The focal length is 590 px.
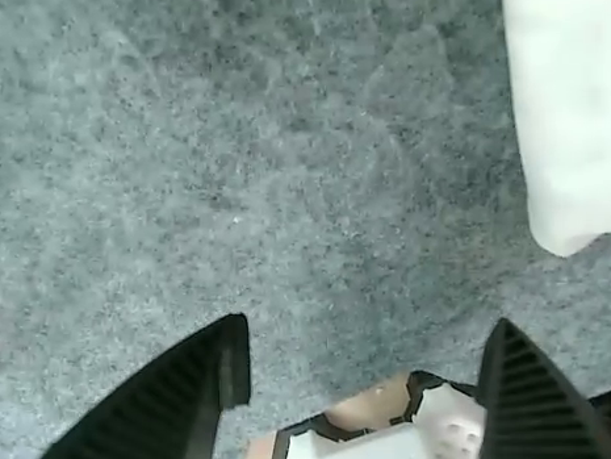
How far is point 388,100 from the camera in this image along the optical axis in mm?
159

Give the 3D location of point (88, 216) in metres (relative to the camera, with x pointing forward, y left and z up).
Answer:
(0.167, 0.062, 0.004)

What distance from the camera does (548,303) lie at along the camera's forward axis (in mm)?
212

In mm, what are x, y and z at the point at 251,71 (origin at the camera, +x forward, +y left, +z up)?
(149, 14, 40)

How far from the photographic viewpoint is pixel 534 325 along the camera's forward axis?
0.218m

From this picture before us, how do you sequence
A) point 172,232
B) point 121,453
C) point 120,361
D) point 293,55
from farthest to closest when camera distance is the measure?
1. point 120,361
2. point 172,232
3. point 293,55
4. point 121,453

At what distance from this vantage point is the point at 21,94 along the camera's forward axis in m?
0.145

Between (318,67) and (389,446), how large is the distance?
14.6cm

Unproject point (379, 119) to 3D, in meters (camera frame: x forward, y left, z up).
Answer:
(0.162, -0.020, 0.030)

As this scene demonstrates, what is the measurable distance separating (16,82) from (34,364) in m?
0.099

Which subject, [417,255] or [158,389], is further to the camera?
[417,255]

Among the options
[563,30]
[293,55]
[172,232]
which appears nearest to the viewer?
[563,30]

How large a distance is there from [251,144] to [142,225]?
0.134 ft

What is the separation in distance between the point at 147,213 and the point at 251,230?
0.100 feet

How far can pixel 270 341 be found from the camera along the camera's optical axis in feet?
0.669

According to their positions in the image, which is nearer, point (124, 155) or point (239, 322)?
point (239, 322)

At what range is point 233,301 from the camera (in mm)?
192

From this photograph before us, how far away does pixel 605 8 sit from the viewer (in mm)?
118

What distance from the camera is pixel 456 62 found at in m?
0.155

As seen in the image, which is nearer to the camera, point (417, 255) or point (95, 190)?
point (95, 190)

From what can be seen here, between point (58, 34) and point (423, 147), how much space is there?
99 millimetres

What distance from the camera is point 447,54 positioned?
0.505 feet

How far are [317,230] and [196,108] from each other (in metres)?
0.053
